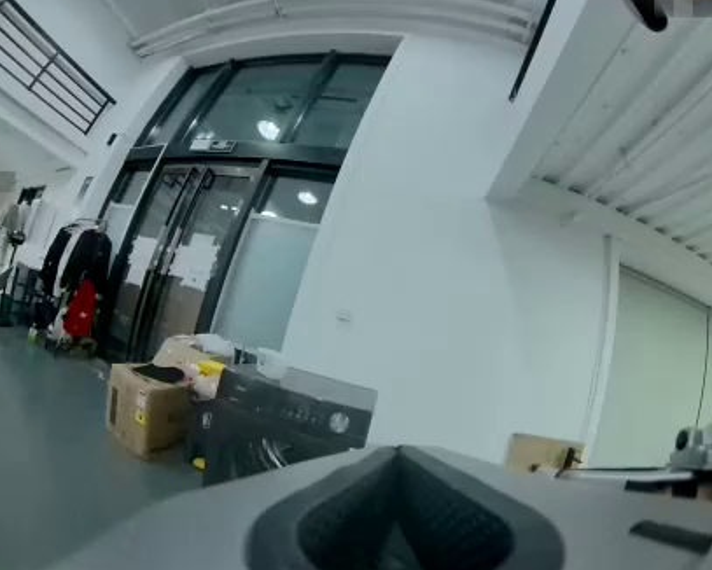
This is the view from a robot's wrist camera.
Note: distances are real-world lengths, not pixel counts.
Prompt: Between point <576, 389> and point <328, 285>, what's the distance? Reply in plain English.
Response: A string stretched from point <576, 389> to point <328, 285> would measure 6.5 feet.

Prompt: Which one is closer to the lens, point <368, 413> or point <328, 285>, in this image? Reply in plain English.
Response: Weighing point <368, 413> against point <328, 285> for camera distance, the nearer is point <368, 413>.

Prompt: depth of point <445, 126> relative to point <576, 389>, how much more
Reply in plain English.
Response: Measured from the camera, point <445, 126> sits behind point <576, 389> by 2.2 feet.

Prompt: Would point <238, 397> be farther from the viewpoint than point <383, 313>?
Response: no

